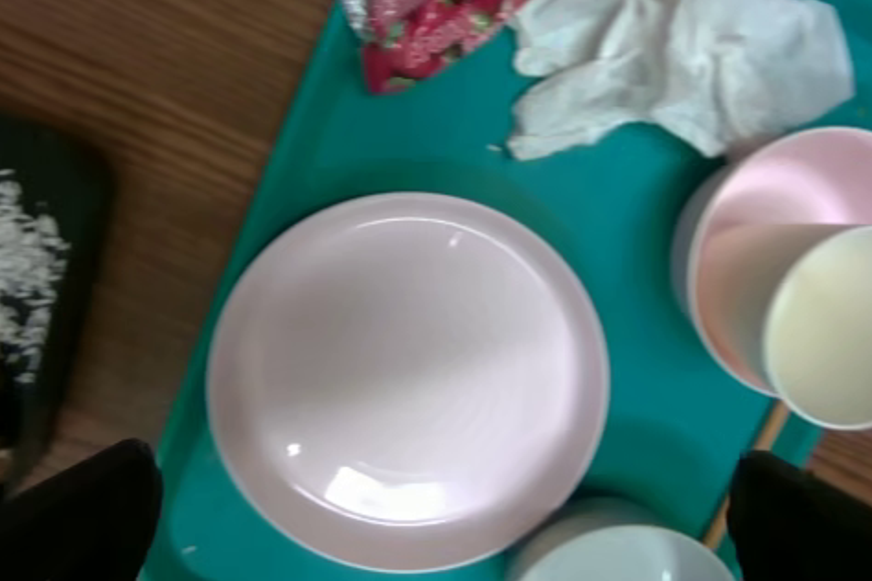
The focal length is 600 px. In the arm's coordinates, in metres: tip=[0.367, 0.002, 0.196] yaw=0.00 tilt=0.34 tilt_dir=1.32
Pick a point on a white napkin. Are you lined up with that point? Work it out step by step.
White napkin: at (668, 41)
Spot straight below the gripper: (409, 280)
Offset right in the image ≈ 0.109 m
Offset up in the image ≈ 0.108 m
Image right, in the arm's axes = (cos(yaw), sin(yaw)) = (cos(0.00), sin(0.00)) = (1.000, 0.000)
Image up, in the arm's axes = (-sin(yaw), cos(yaw)) = (0.000, 1.000)
Move = offset right · image right + offset up · image up = 0.109 · (1.000, 0.000) + 0.108 · (0.000, 1.000) = (0.109, 0.108) m
Target = tip + move = (0.367, 0.002) + (0.109, 0.108) = (0.476, 0.110) m
Length of the move = √(0.109² + 0.108²) = 0.153 m
Lined up (within 0.02 m)? 0.153 ≥ 0.02, so no
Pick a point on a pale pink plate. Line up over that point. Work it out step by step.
Pale pink plate: at (411, 359)
Spot straight below the gripper: (409, 280)
Offset right in the image ≈ 0.001 m
Offset up in the image ≈ -0.040 m
Image right, in the arm's axes = (cos(yaw), sin(yaw)) = (cos(0.00), sin(0.00)) = (1.000, 0.000)
Image up, in the arm's axes = (-sin(yaw), cos(yaw)) = (0.000, 1.000)
Move = offset right · image right + offset up · image up = 0.001 · (1.000, 0.000) + (-0.040) · (0.000, 1.000) = (0.001, -0.040) m
Target = tip + move = (0.367, 0.002) + (0.001, -0.040) = (0.368, -0.038) m
Length of the move = √(0.001² + (-0.040)²) = 0.040 m
Lined up before moving (within 0.02 m)? 0.040 ≥ 0.02, so no
